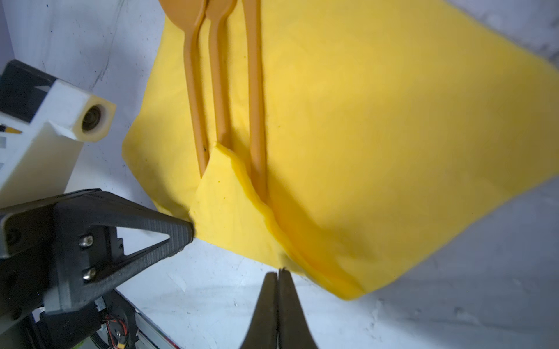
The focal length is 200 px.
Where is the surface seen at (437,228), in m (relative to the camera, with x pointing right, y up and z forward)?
(0.061, -0.021, 0.074)

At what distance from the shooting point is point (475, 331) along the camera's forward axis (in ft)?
0.25

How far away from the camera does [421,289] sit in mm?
83

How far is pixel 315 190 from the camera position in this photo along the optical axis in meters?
0.10

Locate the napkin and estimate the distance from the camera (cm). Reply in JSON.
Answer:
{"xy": [393, 121], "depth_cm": 7.6}

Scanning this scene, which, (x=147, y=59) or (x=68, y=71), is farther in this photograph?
(x=68, y=71)

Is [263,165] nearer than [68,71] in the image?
Yes

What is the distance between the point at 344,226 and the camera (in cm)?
9.1

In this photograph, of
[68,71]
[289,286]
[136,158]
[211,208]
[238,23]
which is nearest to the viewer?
[289,286]

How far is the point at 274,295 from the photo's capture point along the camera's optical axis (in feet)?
0.25

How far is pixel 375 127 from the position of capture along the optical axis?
0.08 metres

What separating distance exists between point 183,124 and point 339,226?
120 mm

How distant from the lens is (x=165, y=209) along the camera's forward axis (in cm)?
17.0

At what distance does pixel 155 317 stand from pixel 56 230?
0.552 feet

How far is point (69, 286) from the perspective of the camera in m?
0.12

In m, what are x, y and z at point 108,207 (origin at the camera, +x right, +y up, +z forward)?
(-0.117, -0.026, 0.136)

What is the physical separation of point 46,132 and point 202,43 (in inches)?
4.31
